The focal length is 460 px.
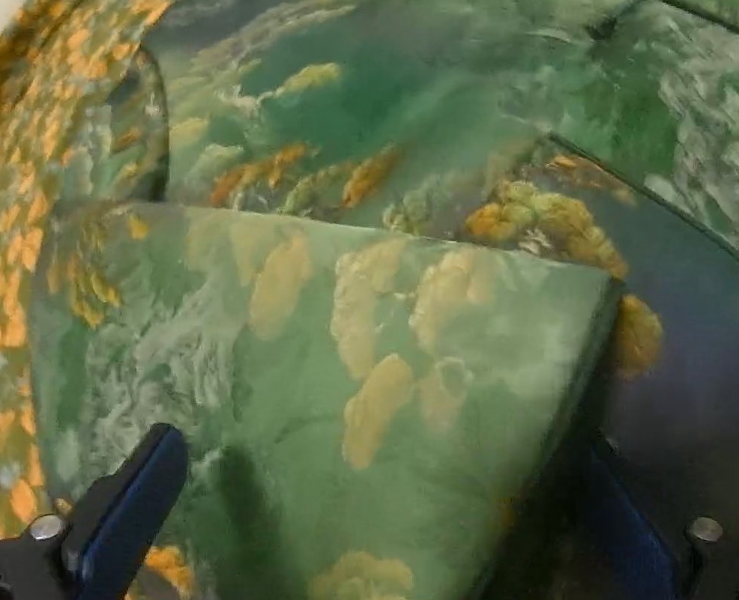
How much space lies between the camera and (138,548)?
0.077 metres

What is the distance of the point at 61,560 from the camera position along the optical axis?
0.057 m

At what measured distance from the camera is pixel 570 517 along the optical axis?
9.3 cm

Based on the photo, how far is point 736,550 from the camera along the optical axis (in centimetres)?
5.1

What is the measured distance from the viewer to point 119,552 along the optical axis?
69mm

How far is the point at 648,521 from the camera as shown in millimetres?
66

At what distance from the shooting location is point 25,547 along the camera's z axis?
0.055 m

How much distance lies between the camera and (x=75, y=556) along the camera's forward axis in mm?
58

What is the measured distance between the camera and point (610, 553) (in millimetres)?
75
